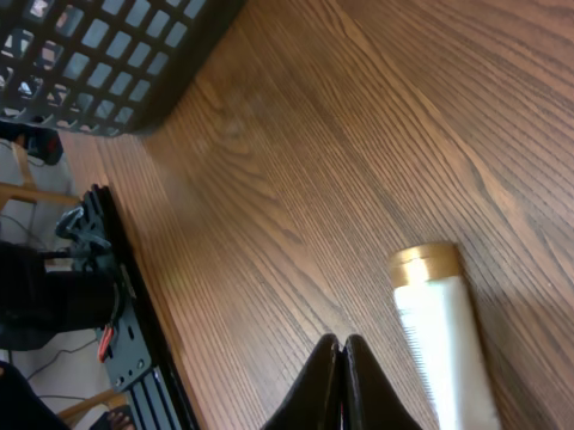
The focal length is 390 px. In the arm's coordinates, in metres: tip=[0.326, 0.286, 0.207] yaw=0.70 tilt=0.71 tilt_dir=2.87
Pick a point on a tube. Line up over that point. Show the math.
Tube: at (432, 299)
Spot straight below the gripper: (461, 300)
Error right in the picture ≈ -0.016 m
Error up in the picture ≈ 0.001 m
Picture right, in the arm's axes = (cos(yaw), sin(yaw)) = (cos(0.70), sin(0.70)) = (0.765, 0.644)
Picture up, in the arm's axes = (-sin(yaw), cos(yaw)) = (-0.644, 0.765)
Move = error right · picture right + error up · picture up = -0.016 · (0.765, 0.644) + 0.001 · (-0.644, 0.765) = (-0.013, -0.010) m
New position = tip + move = (0.326, 0.286) + (-0.013, -0.010) = (0.313, 0.276) m
Length of the move = √((-0.013)² + (-0.010)²) = 0.016 m
Lined up before moving (within 0.02 m)? 0.016 < 0.02, so yes
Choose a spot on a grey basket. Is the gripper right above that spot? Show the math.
Grey basket: at (81, 66)
Spot straight below the gripper: (461, 300)
Error right in the picture ≈ -0.324 m
Error up in the picture ≈ 0.208 m
Picture right, in the arm's axes = (cos(yaw), sin(yaw)) = (cos(0.70), sin(0.70)) = (0.765, 0.644)
Picture up, in the arm's axes = (-sin(yaw), cos(yaw)) = (-0.644, 0.765)
Move = error right · picture right + error up · picture up = -0.324 · (0.765, 0.644) + 0.208 · (-0.644, 0.765) = (-0.382, -0.050) m
New position = tip + move = (0.326, 0.286) + (-0.382, -0.050) = (-0.056, 0.236) m
Length of the move = √((-0.382)² + (-0.050)²) = 0.385 m
Lined up (within 0.02 m)? 0.385 ≥ 0.02, so no
